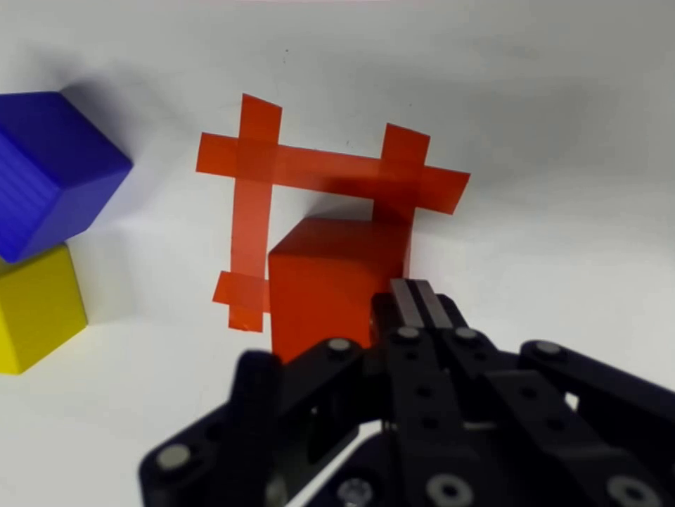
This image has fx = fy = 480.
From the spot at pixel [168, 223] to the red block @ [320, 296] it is 10cm.
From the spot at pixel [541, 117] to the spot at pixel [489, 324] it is 9cm.
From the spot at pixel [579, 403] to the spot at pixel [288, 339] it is 11cm.
